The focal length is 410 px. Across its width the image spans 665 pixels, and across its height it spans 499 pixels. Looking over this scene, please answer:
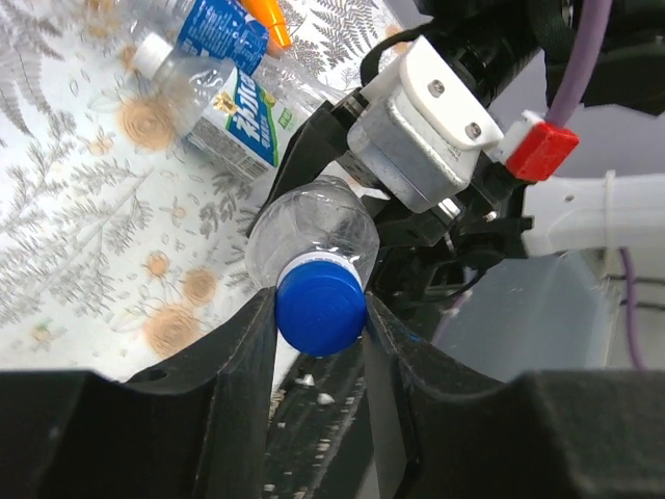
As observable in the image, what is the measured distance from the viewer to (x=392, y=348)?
92mm

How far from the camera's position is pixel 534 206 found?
1.229 ft

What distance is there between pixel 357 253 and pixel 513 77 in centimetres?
14.7

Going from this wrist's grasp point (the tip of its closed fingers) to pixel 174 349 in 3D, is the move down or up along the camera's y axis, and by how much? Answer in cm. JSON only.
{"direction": "down", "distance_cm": 5.9}

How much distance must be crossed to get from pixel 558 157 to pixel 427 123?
4.6cm

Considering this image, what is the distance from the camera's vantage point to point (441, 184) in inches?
5.52

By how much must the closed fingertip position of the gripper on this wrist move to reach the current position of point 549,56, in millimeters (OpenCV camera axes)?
(109, -112, 44)

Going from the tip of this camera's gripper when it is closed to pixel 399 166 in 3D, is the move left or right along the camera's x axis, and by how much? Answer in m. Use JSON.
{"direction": "right", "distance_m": 0.028}

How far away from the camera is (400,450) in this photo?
0.237 ft

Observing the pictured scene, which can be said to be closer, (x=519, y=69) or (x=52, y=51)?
(x=519, y=69)

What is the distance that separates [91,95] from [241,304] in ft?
0.675

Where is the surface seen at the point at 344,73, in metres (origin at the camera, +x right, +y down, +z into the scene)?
(0.024, -0.212, 0.479)

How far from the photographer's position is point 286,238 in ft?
0.559

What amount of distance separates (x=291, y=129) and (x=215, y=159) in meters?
0.070

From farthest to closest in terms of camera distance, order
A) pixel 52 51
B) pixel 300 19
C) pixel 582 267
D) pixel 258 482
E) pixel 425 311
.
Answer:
1. pixel 582 267
2. pixel 425 311
3. pixel 300 19
4. pixel 52 51
5. pixel 258 482

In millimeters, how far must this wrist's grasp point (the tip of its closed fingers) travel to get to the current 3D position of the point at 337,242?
29

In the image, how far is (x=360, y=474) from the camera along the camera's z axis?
0.413 m

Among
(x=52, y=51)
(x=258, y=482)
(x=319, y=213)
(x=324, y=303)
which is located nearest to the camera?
(x=258, y=482)

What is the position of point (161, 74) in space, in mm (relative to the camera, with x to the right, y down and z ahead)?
(-124, -137, 309)

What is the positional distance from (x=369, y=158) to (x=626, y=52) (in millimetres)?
128

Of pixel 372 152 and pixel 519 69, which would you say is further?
pixel 519 69

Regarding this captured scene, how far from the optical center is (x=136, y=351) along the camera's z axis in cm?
30.8

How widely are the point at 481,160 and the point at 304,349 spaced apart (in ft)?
0.300

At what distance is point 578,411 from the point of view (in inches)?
1.27

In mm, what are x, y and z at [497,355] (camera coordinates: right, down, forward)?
(248, 146, 581)

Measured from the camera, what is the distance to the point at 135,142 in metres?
0.329

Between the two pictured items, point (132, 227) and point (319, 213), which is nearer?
point (319, 213)
